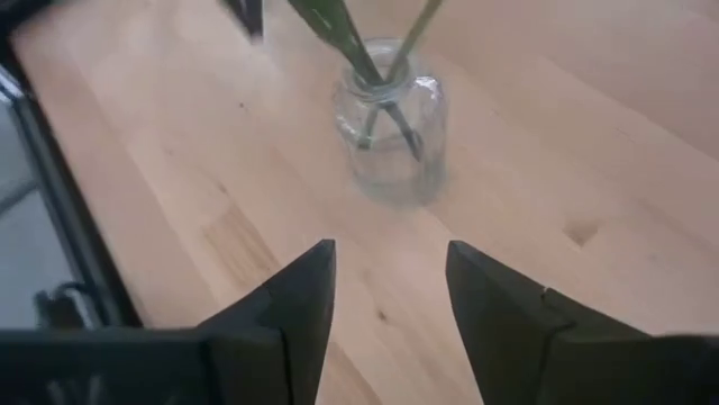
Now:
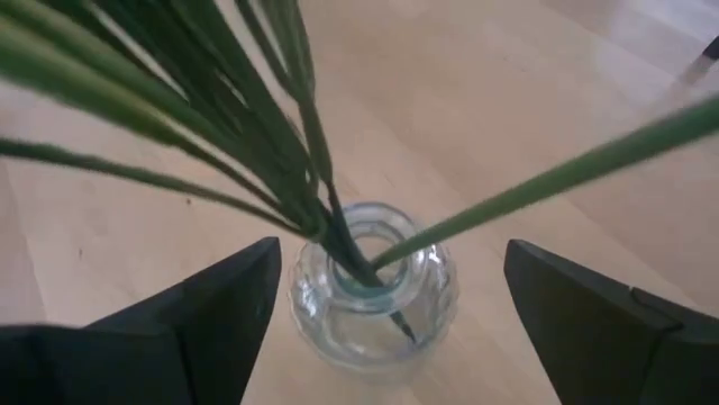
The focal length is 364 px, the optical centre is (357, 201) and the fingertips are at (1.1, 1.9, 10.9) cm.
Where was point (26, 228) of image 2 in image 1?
[124, 139]
